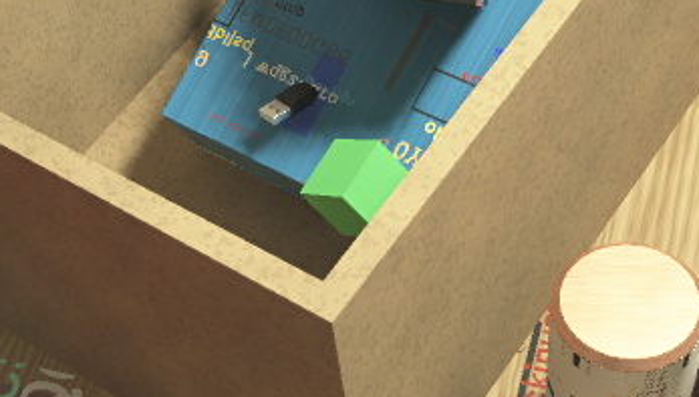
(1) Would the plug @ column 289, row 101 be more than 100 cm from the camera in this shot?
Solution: no
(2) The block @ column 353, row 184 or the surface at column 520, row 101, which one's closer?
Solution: the surface at column 520, row 101
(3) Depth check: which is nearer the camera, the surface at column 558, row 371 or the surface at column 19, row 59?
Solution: the surface at column 558, row 371
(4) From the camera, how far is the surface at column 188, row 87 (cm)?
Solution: 83.2 cm
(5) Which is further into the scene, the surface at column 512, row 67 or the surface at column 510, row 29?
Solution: the surface at column 510, row 29
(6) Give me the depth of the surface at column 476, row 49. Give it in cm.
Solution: 79.0 cm
